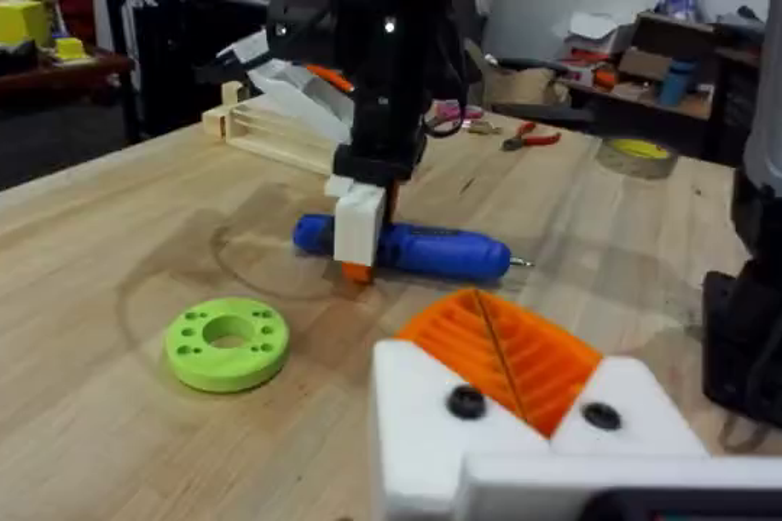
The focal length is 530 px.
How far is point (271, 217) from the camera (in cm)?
57.8
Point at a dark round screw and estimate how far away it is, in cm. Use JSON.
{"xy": [464, 411], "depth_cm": 11.1}
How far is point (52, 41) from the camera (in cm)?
145.4
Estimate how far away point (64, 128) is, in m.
2.847
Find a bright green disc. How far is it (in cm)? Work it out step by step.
Location: (226, 340)
Opposite edges: (165, 345), (286, 345)
Span in the image = 286 − 165 = 121 px
Real span ≈ 8.4 cm
Depth = focal length × real span ÷ span in the image = 530 × 8.4 ÷ 121 = 36.8 cm
